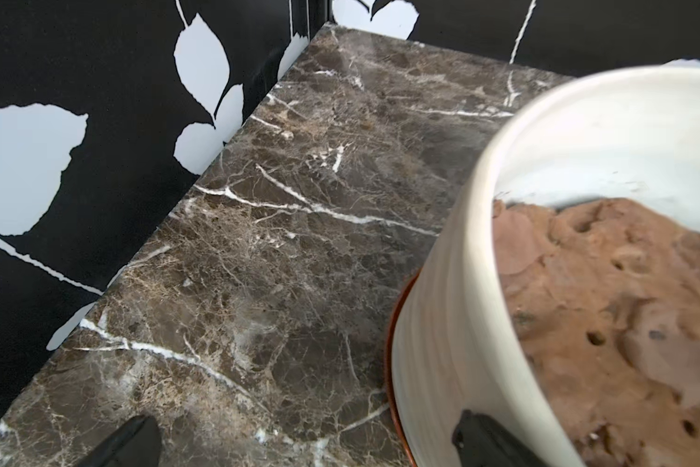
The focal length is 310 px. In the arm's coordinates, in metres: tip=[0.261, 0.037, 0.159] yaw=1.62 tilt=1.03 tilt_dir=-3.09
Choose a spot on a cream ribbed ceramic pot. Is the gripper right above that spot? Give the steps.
Cream ribbed ceramic pot: at (653, 135)
Going straight down, the gripper lands at: (311, 447)
Gap right in the picture ≈ 0.168 m
Gap up in the picture ≈ 0.116 m
Picture right, in the arm's axes = (cos(yaw), sin(yaw)) = (cos(1.62), sin(1.62)) = (-0.049, 0.999)
Picture up, in the arm's axes = (-sin(yaw), cos(yaw)) = (-0.999, -0.049)
Move = gap right × picture right + gap up × picture up = 0.168 × (-0.049, 0.999) + 0.116 × (-0.999, -0.049) = (-0.124, 0.162) m
Goal = tip + move = (0.261, 0.037) + (-0.124, 0.162) = (0.137, 0.199) m
Distance to move = √((-0.124)² + 0.162²) = 0.204 m
Lined up (within 0.02 m)? 0.204 ≥ 0.02, so no
